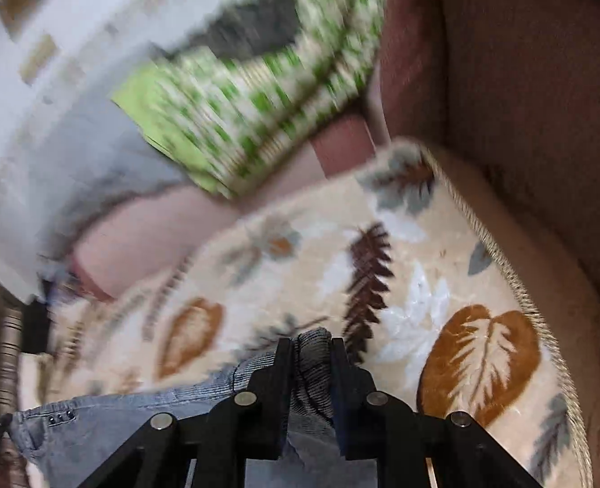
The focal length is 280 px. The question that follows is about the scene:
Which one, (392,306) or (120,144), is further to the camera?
(120,144)

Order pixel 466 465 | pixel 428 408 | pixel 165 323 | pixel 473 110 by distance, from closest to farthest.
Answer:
1. pixel 466 465
2. pixel 428 408
3. pixel 473 110
4. pixel 165 323

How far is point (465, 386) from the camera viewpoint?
0.187 m

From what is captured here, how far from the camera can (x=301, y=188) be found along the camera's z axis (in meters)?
0.503

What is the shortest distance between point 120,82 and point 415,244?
0.661 metres

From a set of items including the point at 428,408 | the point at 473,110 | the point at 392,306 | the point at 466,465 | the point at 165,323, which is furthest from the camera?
the point at 165,323

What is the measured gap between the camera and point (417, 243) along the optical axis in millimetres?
314

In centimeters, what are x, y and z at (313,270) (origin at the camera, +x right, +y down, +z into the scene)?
(1.8, 3.4, 35.8)

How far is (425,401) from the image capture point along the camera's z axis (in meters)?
0.199

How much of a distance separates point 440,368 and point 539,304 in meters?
0.128

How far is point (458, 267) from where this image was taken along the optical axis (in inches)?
10.61

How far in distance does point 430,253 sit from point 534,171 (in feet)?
0.593

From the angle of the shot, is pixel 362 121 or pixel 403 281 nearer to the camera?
pixel 403 281

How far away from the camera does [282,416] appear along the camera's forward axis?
0.070m

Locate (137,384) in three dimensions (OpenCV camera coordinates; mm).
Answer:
(-274, 224, 357)

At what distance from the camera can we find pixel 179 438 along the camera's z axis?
59 mm

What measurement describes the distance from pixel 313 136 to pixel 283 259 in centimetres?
22.7

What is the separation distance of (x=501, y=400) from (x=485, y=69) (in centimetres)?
39.4

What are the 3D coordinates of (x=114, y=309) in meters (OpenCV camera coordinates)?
(-0.446, 0.143, 0.540)

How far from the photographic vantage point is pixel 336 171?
496 millimetres

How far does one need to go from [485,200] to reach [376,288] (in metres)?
0.200

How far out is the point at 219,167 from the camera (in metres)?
0.405
